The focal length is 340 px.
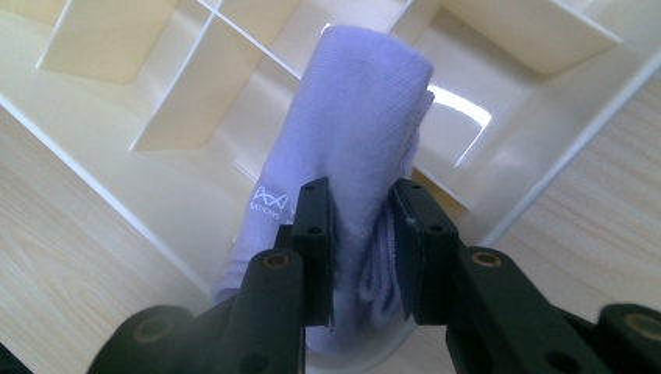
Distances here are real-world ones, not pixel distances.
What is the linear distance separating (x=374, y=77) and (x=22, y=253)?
0.257 meters

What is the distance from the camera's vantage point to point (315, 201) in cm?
8.7

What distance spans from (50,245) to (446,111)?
0.808 ft

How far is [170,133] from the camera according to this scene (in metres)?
0.147

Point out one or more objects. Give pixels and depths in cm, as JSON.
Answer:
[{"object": "rolled lilac sock", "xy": [354, 147], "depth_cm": 9.0}]

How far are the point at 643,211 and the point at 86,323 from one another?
0.301 meters

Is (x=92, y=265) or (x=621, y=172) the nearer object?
(x=621, y=172)

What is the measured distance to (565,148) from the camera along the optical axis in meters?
0.077

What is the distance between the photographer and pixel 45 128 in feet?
0.359

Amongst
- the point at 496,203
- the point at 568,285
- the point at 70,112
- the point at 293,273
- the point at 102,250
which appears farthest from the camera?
the point at 102,250

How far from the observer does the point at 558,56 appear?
0.397 feet

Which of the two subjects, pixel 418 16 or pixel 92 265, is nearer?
pixel 418 16

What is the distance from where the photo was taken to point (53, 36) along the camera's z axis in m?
0.139

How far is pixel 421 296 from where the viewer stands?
2.88 inches

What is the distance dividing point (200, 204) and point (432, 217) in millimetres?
92

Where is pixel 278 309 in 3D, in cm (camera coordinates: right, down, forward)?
(-0.8, 2.0, 5.5)

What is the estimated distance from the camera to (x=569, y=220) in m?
0.146

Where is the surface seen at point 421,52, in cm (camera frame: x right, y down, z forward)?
(4.1, -6.1, 15.2)
